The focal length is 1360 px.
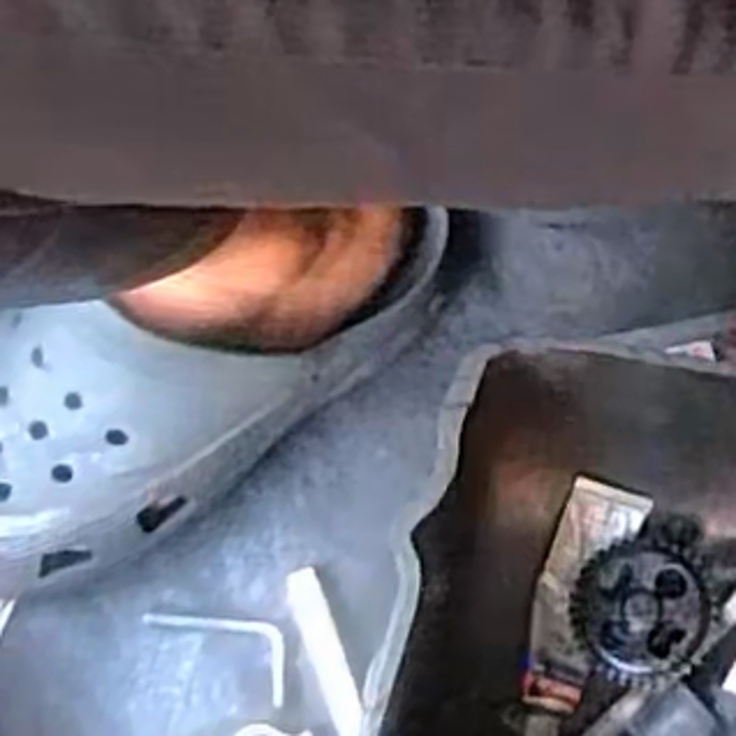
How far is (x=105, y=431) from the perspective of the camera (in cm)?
56.9

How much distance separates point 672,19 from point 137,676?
40.6cm

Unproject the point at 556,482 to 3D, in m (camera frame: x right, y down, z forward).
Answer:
(0.079, 0.048, 0.563)

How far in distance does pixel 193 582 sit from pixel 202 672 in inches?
1.55

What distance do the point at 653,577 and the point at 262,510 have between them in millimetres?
173

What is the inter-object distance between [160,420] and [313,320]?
0.077 meters

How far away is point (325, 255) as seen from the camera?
0.574 metres

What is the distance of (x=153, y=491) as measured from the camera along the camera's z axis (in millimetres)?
575

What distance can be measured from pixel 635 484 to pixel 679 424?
0.104 ft

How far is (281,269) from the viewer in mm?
550

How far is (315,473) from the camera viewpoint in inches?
23.48

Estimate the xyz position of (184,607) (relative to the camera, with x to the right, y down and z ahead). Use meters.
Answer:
(-0.080, 0.106, 0.601)

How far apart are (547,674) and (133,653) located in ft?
0.599

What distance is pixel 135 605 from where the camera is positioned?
0.602m

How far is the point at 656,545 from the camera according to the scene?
556 millimetres

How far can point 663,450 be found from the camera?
0.564 meters

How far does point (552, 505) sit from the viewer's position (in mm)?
561

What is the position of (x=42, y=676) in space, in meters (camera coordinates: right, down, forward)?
(-0.141, 0.135, 0.600)
